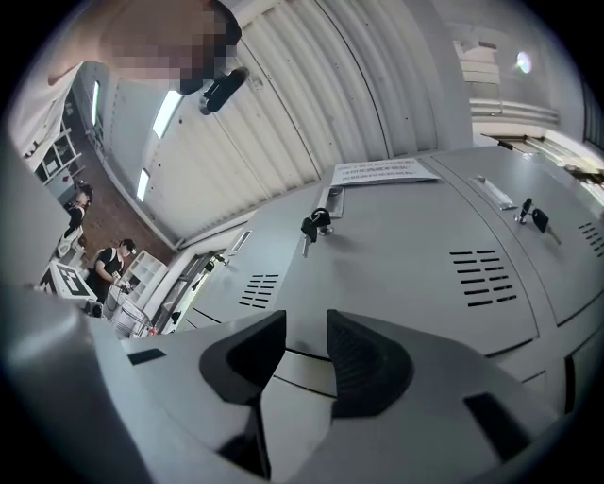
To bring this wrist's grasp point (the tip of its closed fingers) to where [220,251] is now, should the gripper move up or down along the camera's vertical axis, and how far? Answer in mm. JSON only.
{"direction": "down", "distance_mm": 166}

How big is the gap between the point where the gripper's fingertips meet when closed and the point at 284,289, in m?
0.100

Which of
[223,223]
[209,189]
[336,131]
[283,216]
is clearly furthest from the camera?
[223,223]

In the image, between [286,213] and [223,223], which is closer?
[286,213]

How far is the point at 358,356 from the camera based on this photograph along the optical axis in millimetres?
70

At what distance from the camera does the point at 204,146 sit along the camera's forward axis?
1.389m

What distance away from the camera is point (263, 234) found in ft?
1.202

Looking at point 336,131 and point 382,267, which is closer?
point 382,267

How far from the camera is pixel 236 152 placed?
4.644 feet

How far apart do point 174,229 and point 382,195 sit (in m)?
4.562

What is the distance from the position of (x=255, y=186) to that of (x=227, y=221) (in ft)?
2.598

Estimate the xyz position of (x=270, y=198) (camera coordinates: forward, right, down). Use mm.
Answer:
(1784, -431, -554)

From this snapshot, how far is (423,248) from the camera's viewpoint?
0.476 ft

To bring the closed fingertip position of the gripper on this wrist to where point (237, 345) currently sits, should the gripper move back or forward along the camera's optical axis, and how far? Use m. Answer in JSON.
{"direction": "back", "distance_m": 0.052}

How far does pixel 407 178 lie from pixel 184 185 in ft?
9.467

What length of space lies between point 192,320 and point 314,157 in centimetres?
151.5

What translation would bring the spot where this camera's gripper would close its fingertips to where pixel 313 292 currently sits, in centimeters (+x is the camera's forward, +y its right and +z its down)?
(7.0, 2.0, 1.3)

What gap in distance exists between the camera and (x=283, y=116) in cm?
108.5

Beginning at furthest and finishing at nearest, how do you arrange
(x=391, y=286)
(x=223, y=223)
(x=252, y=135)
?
(x=223, y=223) > (x=252, y=135) > (x=391, y=286)

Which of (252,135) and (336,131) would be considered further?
(252,135)

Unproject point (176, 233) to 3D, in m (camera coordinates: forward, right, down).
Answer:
(3.174, -3.487, -0.188)

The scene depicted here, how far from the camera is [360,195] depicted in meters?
0.293

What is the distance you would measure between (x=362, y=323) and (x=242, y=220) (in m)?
2.115

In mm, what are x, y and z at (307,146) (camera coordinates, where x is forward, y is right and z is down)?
(1247, 35, -925)

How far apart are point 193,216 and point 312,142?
2.655 meters

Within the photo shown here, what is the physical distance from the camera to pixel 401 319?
0.350 feet

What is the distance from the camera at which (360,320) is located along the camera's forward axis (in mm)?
88
